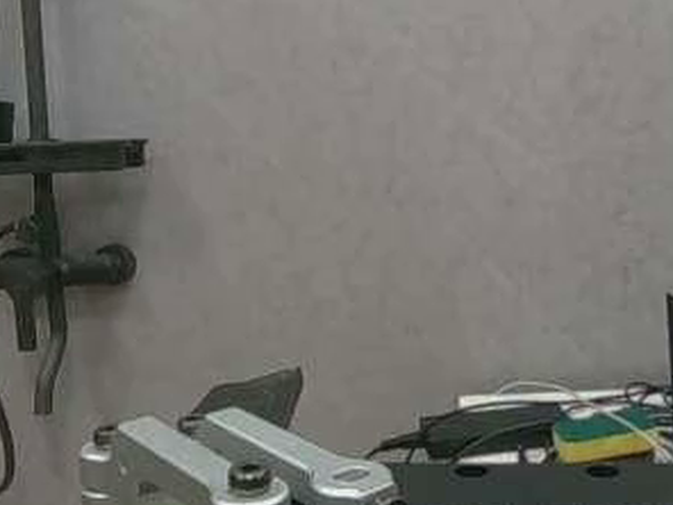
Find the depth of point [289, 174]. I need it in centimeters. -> The depth is 126.5 centimeters.
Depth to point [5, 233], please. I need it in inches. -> 51.1 inches.
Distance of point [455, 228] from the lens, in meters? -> It's about 1.248 meters away.
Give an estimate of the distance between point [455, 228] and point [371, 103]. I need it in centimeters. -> Straight line: 21.1 centimeters.
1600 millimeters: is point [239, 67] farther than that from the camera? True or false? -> False.
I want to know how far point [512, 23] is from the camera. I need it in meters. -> Around 1.186 meters.
